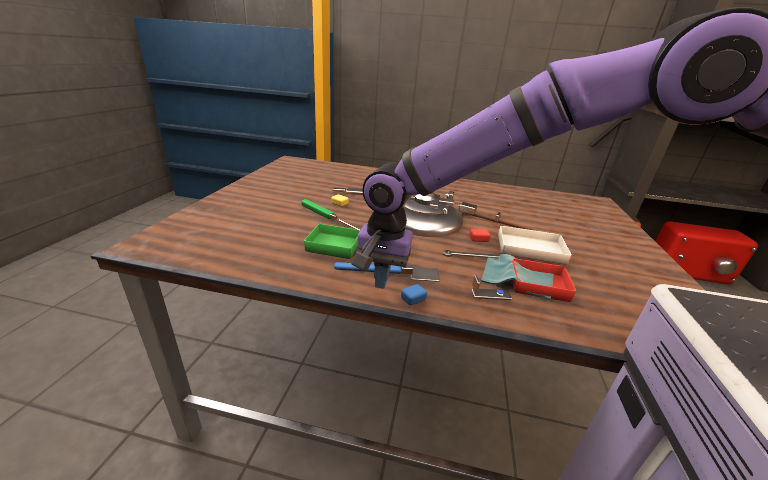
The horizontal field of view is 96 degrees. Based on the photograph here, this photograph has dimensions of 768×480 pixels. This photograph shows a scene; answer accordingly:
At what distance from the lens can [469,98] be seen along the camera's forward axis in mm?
2590

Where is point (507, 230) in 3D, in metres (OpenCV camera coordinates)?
(0.384, -0.030, 1.072)

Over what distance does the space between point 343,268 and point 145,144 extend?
283.5 centimetres

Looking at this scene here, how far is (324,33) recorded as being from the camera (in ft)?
7.237

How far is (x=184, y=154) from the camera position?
2.871 m

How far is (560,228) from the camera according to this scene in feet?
3.809

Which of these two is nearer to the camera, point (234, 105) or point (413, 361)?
point (413, 361)

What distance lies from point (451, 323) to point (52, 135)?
2.774m

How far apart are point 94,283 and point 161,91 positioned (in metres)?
1.566

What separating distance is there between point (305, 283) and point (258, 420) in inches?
23.17

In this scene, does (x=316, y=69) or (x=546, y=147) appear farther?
(x=546, y=147)

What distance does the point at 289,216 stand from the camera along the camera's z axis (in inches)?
43.35

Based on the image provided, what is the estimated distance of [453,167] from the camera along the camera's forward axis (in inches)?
19.97

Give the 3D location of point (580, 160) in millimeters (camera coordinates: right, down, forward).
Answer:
(1496, -605, 2623)

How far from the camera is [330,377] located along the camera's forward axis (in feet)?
4.898

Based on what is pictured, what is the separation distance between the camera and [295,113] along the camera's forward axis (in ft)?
8.247

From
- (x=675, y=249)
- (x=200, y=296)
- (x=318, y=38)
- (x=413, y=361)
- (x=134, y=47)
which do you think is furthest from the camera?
(x=134, y=47)

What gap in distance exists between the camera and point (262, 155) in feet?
8.937

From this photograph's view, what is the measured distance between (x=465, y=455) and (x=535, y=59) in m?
2.452

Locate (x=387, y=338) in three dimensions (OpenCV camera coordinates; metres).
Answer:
(0.017, 0.492, 1.719)

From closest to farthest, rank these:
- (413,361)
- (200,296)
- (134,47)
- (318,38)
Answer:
1. (413,361)
2. (200,296)
3. (318,38)
4. (134,47)

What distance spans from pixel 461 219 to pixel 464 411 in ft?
2.668
